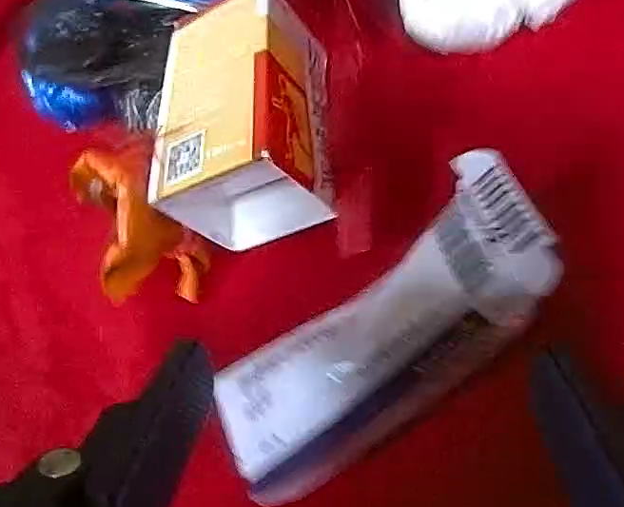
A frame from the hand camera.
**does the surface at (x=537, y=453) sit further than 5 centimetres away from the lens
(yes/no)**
yes

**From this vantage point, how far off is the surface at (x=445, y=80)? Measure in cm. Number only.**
17.7

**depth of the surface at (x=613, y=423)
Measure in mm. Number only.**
80

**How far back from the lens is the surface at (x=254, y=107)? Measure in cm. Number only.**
15.5

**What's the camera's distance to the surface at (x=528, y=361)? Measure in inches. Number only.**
5.4

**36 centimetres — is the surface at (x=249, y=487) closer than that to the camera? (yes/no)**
yes

